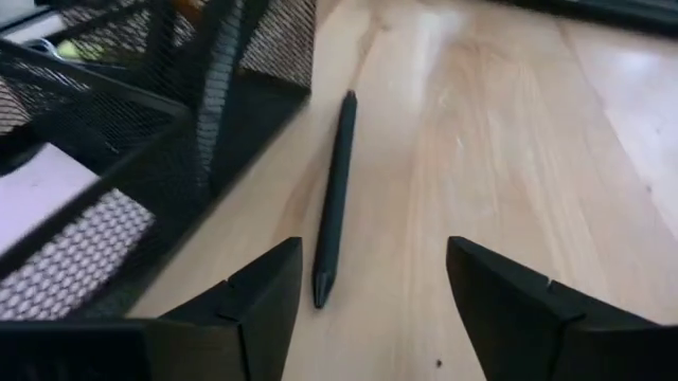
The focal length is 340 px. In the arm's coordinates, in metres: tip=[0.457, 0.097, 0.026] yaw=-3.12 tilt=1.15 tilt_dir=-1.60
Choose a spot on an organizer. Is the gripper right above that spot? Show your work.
Organizer: at (138, 127)
Going straight down, the gripper lands at: (357, 300)
Error right in the picture ~ -0.086 m
Error up in the picture ~ 0.041 m
Picture right, in the arm's axes = (cos(yaw), sin(yaw)) = (cos(-3.12), sin(-3.12)) = (-1.000, -0.022)
Picture up, in the arm's axes = (-sin(yaw), cos(yaw)) = (0.022, -1.000)
Move = error right * picture right + error up * picture up = -0.086 * (-1.000, -0.022) + 0.041 * (0.022, -1.000) = (0.087, -0.039) m
New position = tip + move = (0.457, 0.097) + (0.087, -0.039) = (0.544, 0.058) m
Length of the move = sqrt(0.087**2 + (-0.039)**2) = 0.095 m
Lined up (within 0.02 m)? 0.095 >= 0.02, so no
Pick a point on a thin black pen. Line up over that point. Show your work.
Thin black pen: at (336, 201)
Going straight down, the gripper lands at: (357, 300)
Error right in the picture ~ -0.009 m
Error up in the picture ~ 0.047 m
Picture right, in the arm's axes = (cos(yaw), sin(yaw)) = (cos(-3.12), sin(-3.12)) = (-1.000, -0.022)
Picture up, in the arm's axes = (-sin(yaw), cos(yaw)) = (0.022, -1.000)
Move = error right * picture right + error up * picture up = -0.009 * (-1.000, -0.022) + 0.047 * (0.022, -1.000) = (0.010, -0.047) m
New position = tip + move = (0.457, 0.097) + (0.010, -0.047) = (0.467, 0.050) m
Length of the move = sqrt(0.010**2 + (-0.047)**2) = 0.048 m
Already lined up (within 0.02 m)? 0.048 >= 0.02, so no
